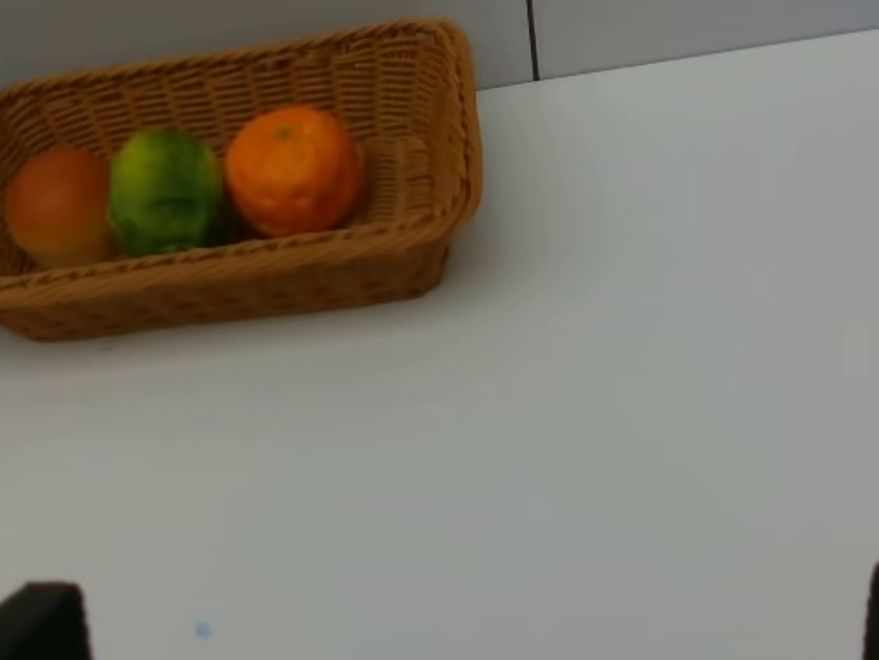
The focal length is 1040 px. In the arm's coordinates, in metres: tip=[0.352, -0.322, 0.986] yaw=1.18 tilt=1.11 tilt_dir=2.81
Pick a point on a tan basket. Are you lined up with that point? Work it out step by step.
Tan basket: at (202, 285)
Where the gripper would land if lowered straight down: below the image
Error right in the image ≈ -0.147 m
Error up in the image ≈ 0.306 m
Image right, in the arm's axes = (cos(yaw), sin(yaw)) = (cos(1.18), sin(1.18)) = (0.381, 0.925)
Image up, in the arm's axes = (-sin(yaw), cos(yaw)) = (-0.925, 0.381)
Move = error right × image right + error up × image up = -0.147 × (0.381, 0.925) + 0.306 × (-0.925, 0.381) = (-0.339, -0.019) m
New position = tip + move = (0.352, -0.322) + (-0.339, -0.019) = (0.013, -0.341) m
Length of the move = √((-0.339)² + (-0.019)²) = 0.340 m
Lined up (within 0.02 m)? 0.340 ≥ 0.02, so no
